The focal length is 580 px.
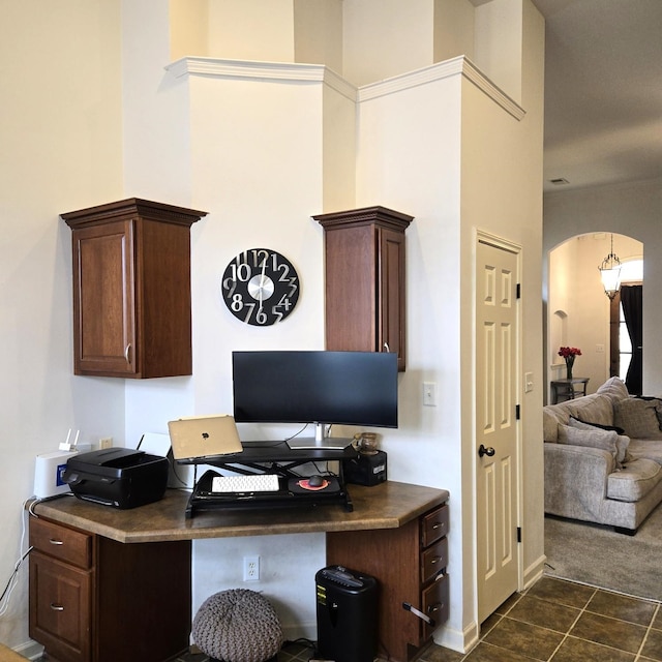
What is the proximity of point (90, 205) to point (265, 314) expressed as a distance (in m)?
1.06

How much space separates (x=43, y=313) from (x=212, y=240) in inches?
34.1

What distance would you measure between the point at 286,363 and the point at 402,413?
679mm

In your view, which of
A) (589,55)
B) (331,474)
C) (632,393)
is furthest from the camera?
(632,393)

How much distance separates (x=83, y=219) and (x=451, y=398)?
1956 mm

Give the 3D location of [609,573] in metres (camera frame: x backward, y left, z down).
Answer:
(-3.67, -1.75, 1.52)

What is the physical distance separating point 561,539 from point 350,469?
7.26ft

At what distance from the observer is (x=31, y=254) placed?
272cm

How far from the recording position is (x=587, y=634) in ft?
9.68

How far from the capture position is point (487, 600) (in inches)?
120

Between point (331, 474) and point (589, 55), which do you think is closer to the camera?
point (331, 474)

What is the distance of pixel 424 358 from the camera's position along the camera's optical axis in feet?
9.60

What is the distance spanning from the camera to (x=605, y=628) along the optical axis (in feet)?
9.89

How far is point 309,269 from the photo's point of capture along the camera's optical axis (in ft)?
9.62

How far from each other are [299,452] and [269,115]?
1648mm

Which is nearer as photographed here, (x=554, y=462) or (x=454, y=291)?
(x=454, y=291)

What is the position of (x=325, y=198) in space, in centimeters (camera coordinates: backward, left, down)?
(-294, 3, -67)

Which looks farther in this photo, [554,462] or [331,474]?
[554,462]

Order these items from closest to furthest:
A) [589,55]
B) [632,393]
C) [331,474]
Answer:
[331,474], [589,55], [632,393]

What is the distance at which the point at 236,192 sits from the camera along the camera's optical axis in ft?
9.40

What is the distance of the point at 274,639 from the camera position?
8.30 ft

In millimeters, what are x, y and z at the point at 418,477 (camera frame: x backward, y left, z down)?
(-2930, -438, 734)

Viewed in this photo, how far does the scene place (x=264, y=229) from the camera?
289 centimetres
